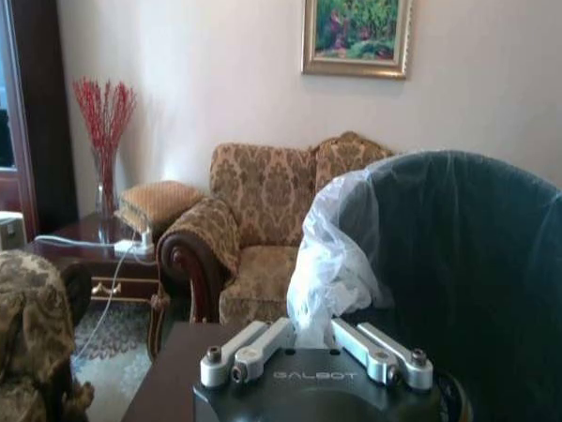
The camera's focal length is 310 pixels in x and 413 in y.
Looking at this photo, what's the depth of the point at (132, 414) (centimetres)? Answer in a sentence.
The distance between the lens and the point at (132, 414) is 82 cm.

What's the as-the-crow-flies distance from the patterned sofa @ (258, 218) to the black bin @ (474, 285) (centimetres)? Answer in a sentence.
Taking depth into account, the patterned sofa @ (258, 218) and the black bin @ (474, 285) are 192 cm apart.

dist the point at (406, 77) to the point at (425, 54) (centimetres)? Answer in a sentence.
distance from the point at (406, 77) to the point at (425, 54) is roughly 18 cm

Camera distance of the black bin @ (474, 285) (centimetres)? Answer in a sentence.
The depth at the black bin @ (474, 285) is 24 cm.

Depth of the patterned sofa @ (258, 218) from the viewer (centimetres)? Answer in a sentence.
The camera's distance to the patterned sofa @ (258, 218) comes out to 213 cm.

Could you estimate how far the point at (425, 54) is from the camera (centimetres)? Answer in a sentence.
Measured from the camera, the point at (425, 54) is 228 cm away.

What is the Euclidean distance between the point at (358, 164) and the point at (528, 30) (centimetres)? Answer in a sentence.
From the point at (358, 164) to the point at (528, 30) it is 153 cm.

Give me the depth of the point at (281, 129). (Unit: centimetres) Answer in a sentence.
From where the picture was taken, the point at (281, 129) is about 239 cm away.

